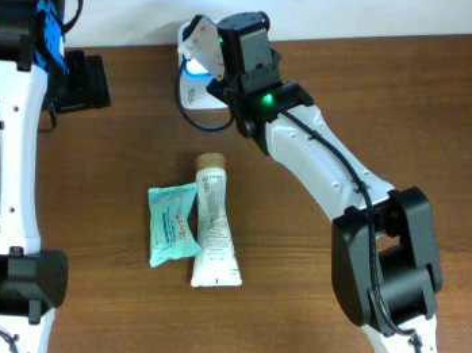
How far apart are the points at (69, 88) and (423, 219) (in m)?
0.431
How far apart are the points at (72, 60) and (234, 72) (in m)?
0.199
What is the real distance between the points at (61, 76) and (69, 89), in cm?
5.3
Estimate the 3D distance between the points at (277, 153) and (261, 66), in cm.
11.6
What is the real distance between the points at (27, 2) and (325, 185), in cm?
33.5
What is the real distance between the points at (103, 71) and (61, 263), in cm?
25.9
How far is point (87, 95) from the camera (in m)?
0.743
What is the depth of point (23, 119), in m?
0.571
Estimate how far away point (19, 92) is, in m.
0.564
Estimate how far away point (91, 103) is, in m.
0.748
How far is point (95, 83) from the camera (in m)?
0.765
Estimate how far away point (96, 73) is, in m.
0.766
